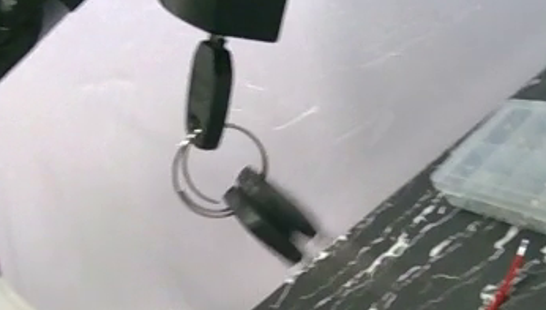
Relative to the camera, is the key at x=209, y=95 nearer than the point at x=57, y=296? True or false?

true

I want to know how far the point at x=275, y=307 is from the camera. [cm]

81.9 cm

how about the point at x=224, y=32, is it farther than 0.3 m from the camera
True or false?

false

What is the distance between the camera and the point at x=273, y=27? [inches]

5.4 in

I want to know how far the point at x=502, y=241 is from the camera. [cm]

67.6 cm

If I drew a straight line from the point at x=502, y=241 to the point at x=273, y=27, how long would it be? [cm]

59.4 cm

